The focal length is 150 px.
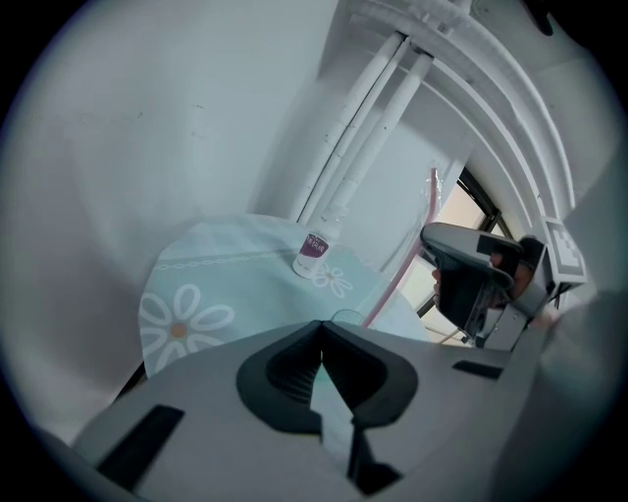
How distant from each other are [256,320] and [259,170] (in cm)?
78.9

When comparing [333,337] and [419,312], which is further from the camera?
[419,312]

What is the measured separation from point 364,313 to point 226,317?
316 mm

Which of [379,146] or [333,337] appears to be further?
[379,146]

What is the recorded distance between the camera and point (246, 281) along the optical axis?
26.5 cm

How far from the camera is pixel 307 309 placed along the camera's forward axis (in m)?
0.285

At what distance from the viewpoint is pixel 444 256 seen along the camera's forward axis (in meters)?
0.136

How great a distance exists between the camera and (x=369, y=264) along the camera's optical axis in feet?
2.325

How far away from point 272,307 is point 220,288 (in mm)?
96

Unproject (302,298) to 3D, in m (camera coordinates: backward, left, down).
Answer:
(-0.303, 0.028, 0.101)

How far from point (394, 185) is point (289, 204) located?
65.0cm

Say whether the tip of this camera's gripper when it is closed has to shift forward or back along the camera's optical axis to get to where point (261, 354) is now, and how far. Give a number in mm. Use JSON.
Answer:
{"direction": "back", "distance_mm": 50}

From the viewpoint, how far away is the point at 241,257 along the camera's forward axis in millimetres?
314

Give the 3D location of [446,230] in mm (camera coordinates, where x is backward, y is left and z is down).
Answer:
(-125, -137, -21)

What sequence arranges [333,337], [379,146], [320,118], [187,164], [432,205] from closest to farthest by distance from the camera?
[333,337]
[432,205]
[187,164]
[379,146]
[320,118]

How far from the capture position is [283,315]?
9.66 inches

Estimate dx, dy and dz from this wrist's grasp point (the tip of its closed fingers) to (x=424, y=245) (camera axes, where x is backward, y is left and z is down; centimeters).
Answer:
(-4.0, -11.7, -6.0)

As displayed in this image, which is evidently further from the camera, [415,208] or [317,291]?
[415,208]

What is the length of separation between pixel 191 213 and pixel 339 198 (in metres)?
0.619

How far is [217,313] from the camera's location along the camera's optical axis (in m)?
0.186

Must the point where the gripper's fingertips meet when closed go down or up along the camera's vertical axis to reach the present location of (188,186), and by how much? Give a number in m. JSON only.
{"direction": "up", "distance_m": 0.255}

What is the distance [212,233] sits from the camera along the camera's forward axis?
1.057 feet

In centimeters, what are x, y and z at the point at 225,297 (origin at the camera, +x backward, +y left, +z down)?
(-21.5, 14.8, 7.6)

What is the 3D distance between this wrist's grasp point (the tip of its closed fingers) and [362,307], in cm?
30.9

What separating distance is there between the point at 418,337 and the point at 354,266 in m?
0.346

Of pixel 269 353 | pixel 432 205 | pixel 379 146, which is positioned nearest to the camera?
pixel 269 353

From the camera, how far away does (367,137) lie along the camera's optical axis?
574 millimetres
